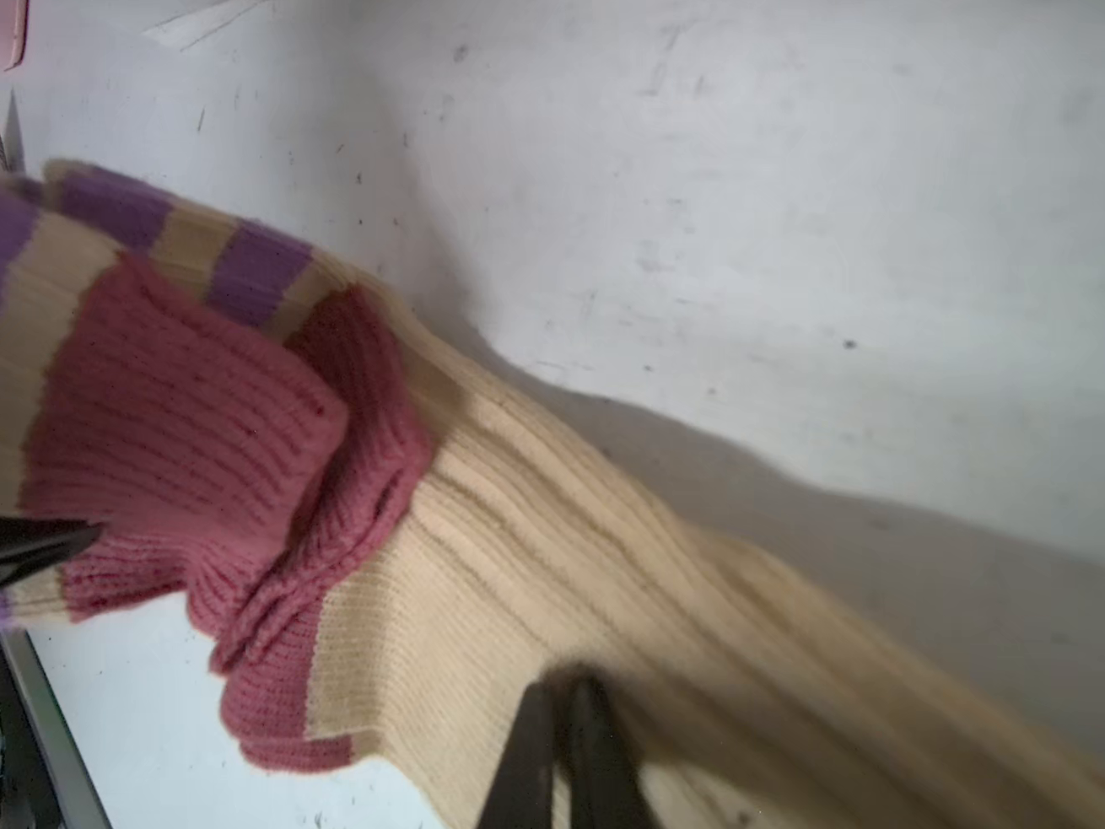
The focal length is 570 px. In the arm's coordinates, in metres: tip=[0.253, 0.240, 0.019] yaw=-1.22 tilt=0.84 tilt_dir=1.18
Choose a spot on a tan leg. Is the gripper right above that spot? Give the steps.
Tan leg: pixel (631, 555)
Spot straight below the gripper: (582, 692)
Offset right in the image ≈ 0.015 m
Offset up in the image ≈ 0.026 m
Image right, in the arm's axes = (cos(yaw), sin(yaw)) = (cos(-1.22), sin(-1.22)) = (0.344, -0.939)
Image up, in the arm's axes = (-sin(yaw), cos(yaw)) = (0.939, 0.344)
Move = offset right · image right + offset up · image up = 0.015 · (0.344, -0.939) + 0.026 · (0.939, 0.344) = (0.030, -0.005) m
Goal = tip + move = (0.253, 0.240) + (0.030, -0.005) = (0.283, 0.235) m
Length of the move = √(0.030² + (-0.005)²) = 0.030 m
Lined up (within 0.02 m)? 0.030 ≥ 0.02, so no
